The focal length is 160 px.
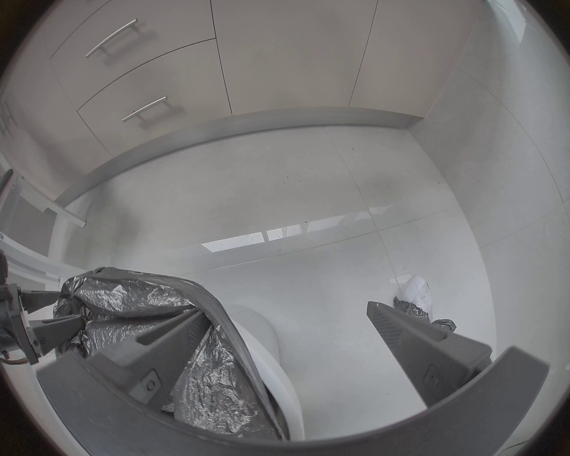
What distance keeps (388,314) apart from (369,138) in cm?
68.2

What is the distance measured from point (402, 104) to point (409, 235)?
19.59 inches

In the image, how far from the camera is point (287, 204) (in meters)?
0.415

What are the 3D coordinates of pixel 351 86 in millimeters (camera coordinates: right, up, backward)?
(200, 432, -363)

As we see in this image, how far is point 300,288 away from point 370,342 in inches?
8.35

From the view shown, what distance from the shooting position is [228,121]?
458 millimetres

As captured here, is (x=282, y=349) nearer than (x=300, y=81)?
Yes

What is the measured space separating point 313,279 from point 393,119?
2.489 ft

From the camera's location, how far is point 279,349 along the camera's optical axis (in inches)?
11.38

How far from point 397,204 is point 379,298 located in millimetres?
284

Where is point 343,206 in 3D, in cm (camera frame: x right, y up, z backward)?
(15.8, 5.8, -41.5)

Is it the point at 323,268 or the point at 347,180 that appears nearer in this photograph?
the point at 323,268

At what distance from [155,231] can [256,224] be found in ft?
0.979

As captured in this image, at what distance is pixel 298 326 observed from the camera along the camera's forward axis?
0.307 metres

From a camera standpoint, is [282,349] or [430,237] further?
[430,237]

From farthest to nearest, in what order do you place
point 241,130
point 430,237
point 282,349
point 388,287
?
point 241,130 > point 430,237 > point 388,287 > point 282,349

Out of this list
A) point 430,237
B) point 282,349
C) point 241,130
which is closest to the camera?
point 282,349

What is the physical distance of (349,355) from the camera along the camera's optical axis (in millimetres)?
280

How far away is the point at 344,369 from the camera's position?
0.878 ft

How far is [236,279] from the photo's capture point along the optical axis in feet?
1.121

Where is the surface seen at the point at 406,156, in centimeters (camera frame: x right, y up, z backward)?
(48.7, 28.6, -51.3)

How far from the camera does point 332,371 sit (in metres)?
0.267

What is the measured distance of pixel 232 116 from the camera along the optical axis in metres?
0.449
